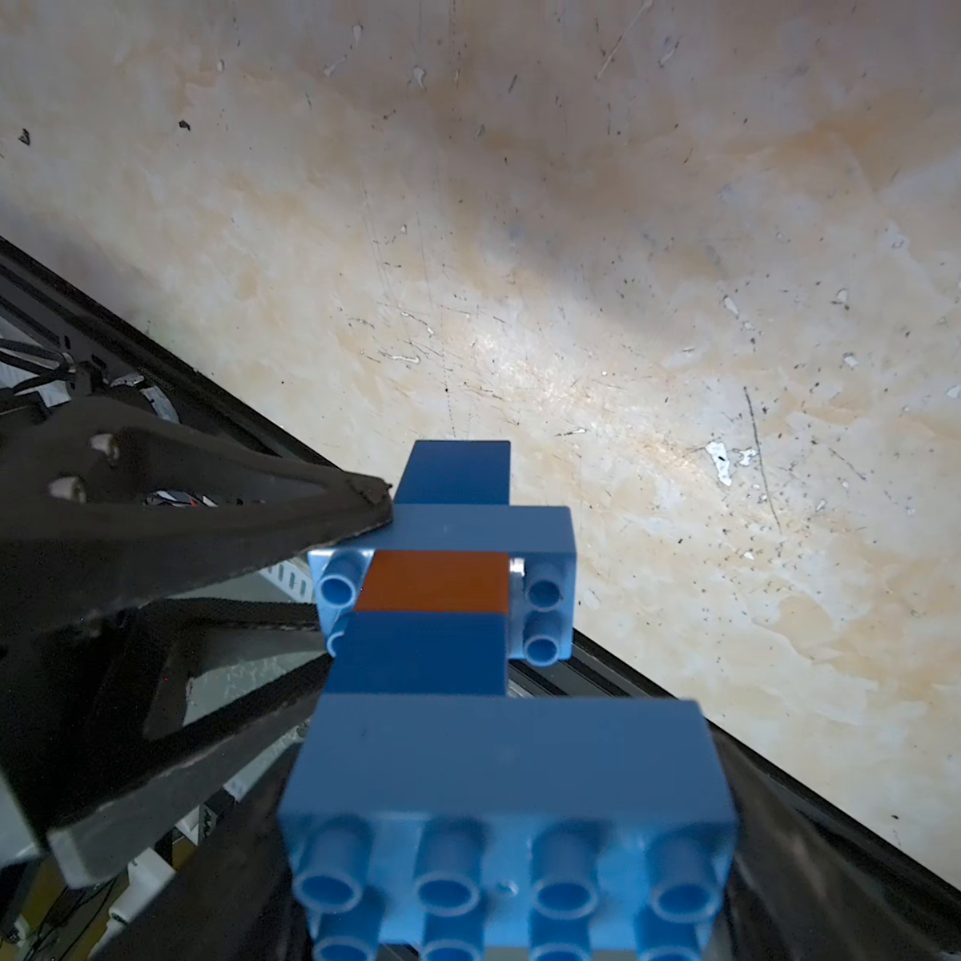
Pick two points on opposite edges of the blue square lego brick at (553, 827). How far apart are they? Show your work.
Actual span ≈ 6.3 cm
Edge pixels: (281, 823), (735, 830)
Span in the image = √((735 - 281)² + (830 - 823)²) = 454 px
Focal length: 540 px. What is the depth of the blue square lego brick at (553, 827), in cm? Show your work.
Depth = focal length · actual span / span in the image = 540 · 6.3 / 454 = 7.5 cm
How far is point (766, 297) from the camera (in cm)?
21.7
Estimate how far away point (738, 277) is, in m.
0.218
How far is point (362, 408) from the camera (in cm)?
33.0
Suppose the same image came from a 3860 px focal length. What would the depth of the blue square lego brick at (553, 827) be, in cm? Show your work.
Depth = focal length · actual span / span in the image = 3860 · 6.3 / 454 = 53.6 cm
